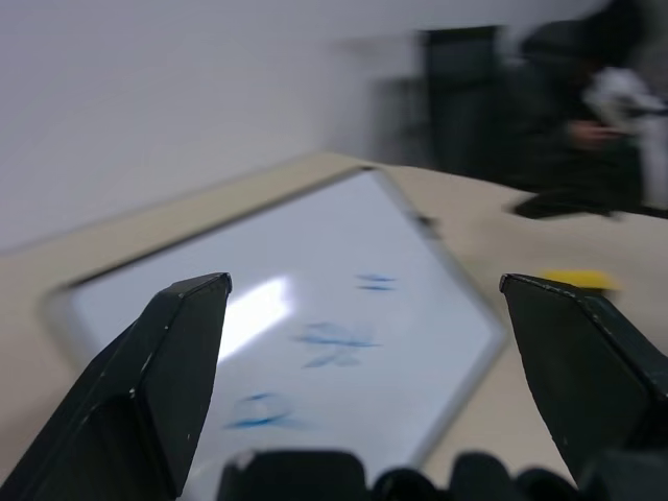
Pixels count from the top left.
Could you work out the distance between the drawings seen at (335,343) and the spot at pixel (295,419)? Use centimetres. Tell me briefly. I'd say 5.9 cm.
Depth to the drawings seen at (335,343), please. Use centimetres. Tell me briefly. It's 28.1 cm away.
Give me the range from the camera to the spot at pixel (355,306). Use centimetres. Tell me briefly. It's about 30.7 cm away.
